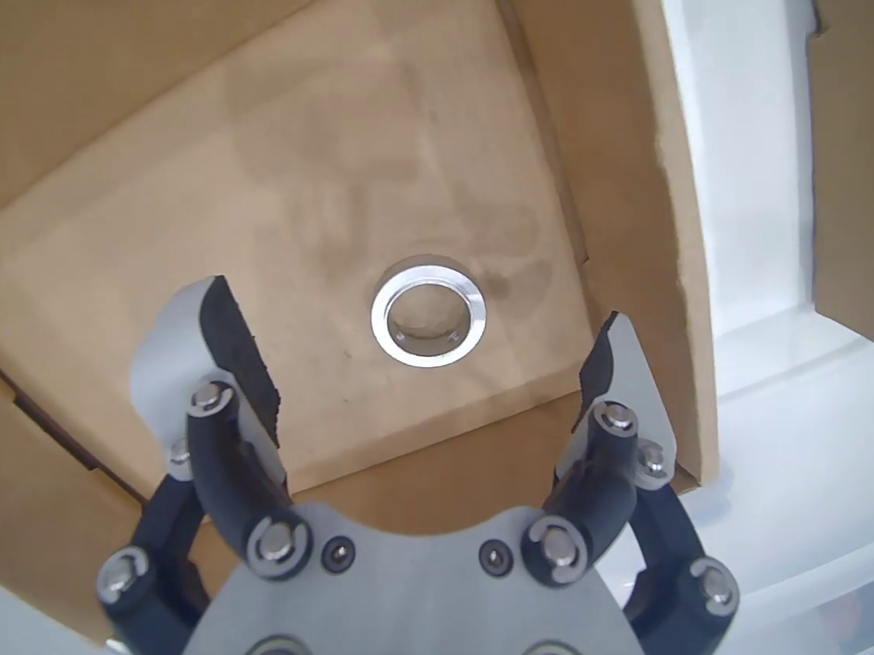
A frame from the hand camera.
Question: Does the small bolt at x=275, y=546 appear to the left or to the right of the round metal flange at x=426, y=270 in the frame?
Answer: left

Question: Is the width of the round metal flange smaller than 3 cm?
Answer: no

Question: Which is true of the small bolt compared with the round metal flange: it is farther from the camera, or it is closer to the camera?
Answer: closer

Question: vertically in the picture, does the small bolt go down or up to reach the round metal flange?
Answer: up

